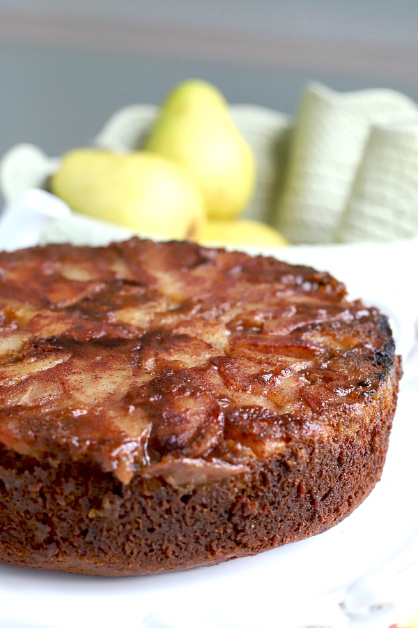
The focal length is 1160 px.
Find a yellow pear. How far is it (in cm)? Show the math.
Pixel: (130, 190)
Edges: (56, 171), (204, 211)
Size in the image = √((204 − 56)² + (211 − 171)²) = 153 px
Actual size ≈ 8.8 cm
Distance = focal length × actual size ÷ size in the image = 1160 × 8.8 ÷ 153 = 66.7 cm
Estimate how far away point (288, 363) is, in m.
0.460
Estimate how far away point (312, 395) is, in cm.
44.2
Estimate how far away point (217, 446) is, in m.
0.423
